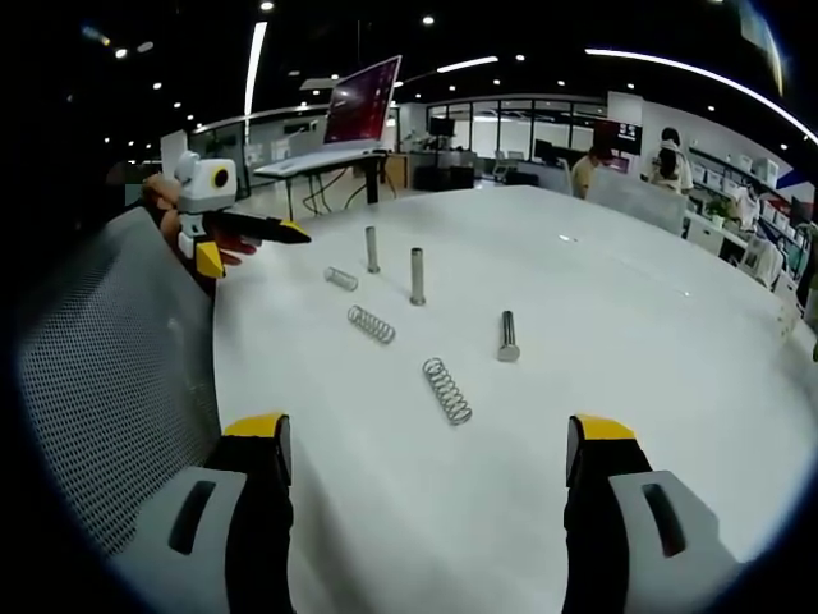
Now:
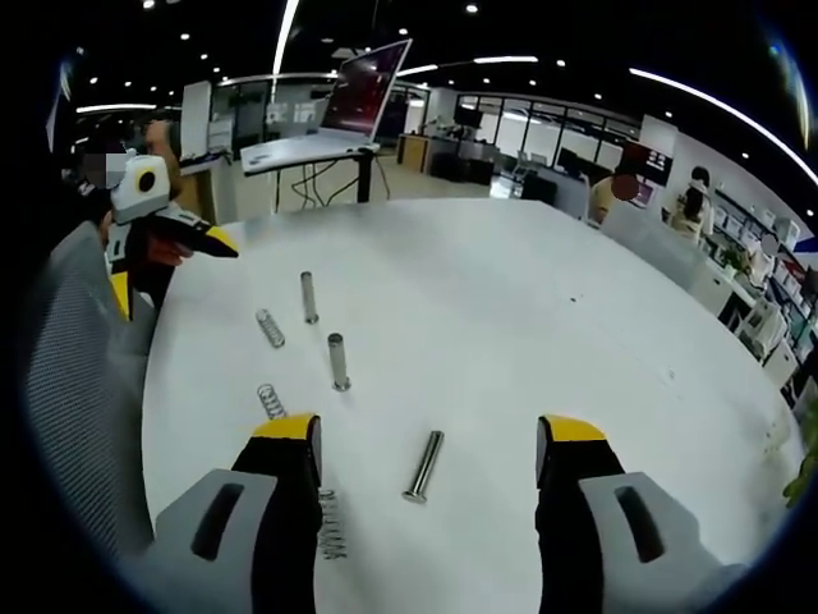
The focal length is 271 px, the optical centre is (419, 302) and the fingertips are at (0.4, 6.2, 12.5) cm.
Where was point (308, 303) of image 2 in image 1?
[371, 256]
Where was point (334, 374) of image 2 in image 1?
[413, 289]
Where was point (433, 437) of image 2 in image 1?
[506, 314]
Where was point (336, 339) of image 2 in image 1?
[417, 252]
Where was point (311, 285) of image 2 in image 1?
[375, 238]
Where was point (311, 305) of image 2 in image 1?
[373, 257]
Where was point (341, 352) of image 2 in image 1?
[421, 263]
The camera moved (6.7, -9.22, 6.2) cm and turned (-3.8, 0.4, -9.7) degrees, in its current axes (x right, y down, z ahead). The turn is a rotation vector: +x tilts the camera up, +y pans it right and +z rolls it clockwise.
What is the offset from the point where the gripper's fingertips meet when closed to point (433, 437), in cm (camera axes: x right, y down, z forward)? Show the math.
In image 1: (506, 314)
Lens distortion: too large to triangulate
Depth by eye ≈ 18.8 cm
Right of the camera ≈ 1.1 cm
Down from the camera ≈ 10.3 cm
Offset = (right, down, depth) − fingertips = (1.1, 10.3, 18.8) − (0.4, 6.2, 12.5) = (0.7, 4.1, 6.3) cm
Is that point where the fingertips would close? no
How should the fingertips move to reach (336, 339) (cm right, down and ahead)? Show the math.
In image 1: (417, 252)
Lens distortion: small
Corrected for the turn = (417, 252) rotated by (3.8, -0.4, 9.7) degrees = (425, 233)
Parallax in y = 233 − 339 = -106 px
Pixels from centre = 233 − 302 = -69 px
Depth = (focal length × move down − pixels from centre × move ahead) ÷ parallax = (271 × (-9.22) − (-69) × 6.2) ÷ (-106) = (-2498.62 − (-427.8)) ÷ (-106) = -2070.82 ÷ (-106) = 19.5 cm
Right of the camera ≈ -6.2 cm
Down from the camera ≈ 2.8 cm
Offset = (right, down, depth) − fingertips = (-6.2, 2.8, 19.5) − (0.4, 6.2, 12.5) = (-6.6, -3.4, 7.0) cm
Is that point where the fingertips would close? no
